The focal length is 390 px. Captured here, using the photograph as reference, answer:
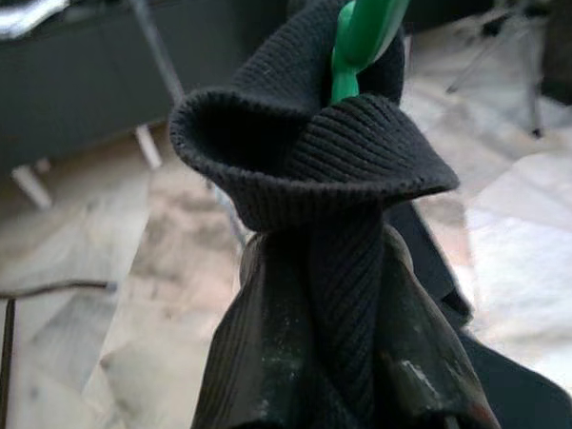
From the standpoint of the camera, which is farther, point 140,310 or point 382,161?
point 140,310

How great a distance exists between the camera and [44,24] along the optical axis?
0.974 metres

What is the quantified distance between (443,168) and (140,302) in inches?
41.41

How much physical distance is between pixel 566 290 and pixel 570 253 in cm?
12.1

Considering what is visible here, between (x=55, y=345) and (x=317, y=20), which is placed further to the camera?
(x=55, y=345)

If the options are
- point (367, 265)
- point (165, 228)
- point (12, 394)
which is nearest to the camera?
point (367, 265)

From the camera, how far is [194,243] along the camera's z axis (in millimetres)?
1136

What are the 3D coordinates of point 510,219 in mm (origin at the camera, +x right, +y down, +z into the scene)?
(624, 14, 1058)

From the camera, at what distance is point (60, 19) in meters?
0.990

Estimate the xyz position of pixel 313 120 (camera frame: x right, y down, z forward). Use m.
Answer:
(0.005, -0.016, 0.065)

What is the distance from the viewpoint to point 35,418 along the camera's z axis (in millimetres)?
835

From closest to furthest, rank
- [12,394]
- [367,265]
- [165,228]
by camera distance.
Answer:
1. [367,265]
2. [12,394]
3. [165,228]

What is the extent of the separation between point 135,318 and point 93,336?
0.341 feet

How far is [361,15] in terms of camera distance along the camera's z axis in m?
0.066

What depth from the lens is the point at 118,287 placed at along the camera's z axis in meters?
1.052

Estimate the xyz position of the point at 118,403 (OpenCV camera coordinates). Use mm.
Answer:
(-361, 409, 833)

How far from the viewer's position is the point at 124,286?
3.453 feet

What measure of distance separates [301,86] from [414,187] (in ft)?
0.095

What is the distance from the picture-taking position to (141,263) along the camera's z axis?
1108 mm

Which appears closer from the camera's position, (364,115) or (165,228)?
(364,115)

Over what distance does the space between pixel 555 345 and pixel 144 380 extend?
89.6cm

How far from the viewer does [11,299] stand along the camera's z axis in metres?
0.933
